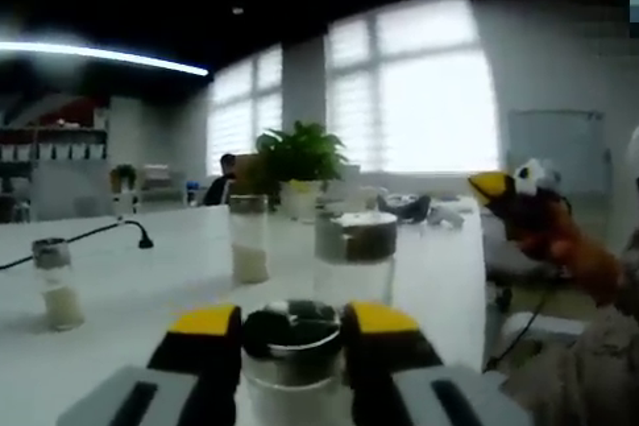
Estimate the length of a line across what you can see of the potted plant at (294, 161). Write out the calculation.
Actual size ~ 33.1 cm
Opposite edges: (260, 137), (325, 184)
Size in pixels = sqrt((325 - 260)**2 + (184 - 137)**2) = 80 px
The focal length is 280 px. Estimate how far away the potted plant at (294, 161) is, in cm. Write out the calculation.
Depth = focal length * actual size / size in pixels = 280 * 33.1 / 80 = 115.8 cm
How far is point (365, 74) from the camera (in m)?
2.595
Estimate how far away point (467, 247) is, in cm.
48.7
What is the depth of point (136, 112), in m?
4.588
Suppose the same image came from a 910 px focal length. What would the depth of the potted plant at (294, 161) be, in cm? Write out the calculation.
Depth = focal length * actual size / size in pixels = 910 * 33.1 / 80 = 376.5 cm
